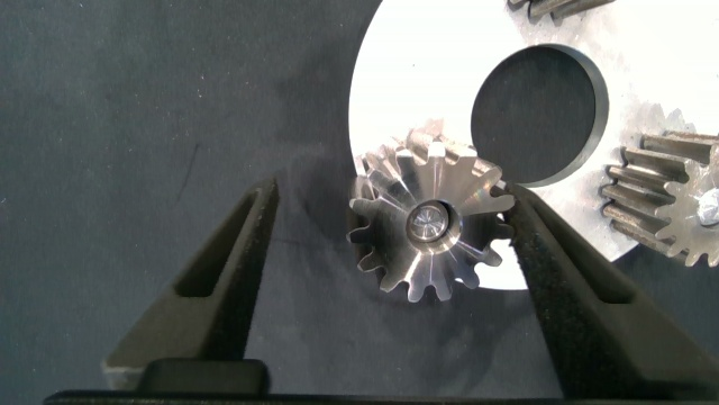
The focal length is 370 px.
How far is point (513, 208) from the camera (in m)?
0.110
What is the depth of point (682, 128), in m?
0.138
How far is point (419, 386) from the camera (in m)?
0.173
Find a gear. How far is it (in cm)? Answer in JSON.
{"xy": [428, 207], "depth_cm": 10.8}
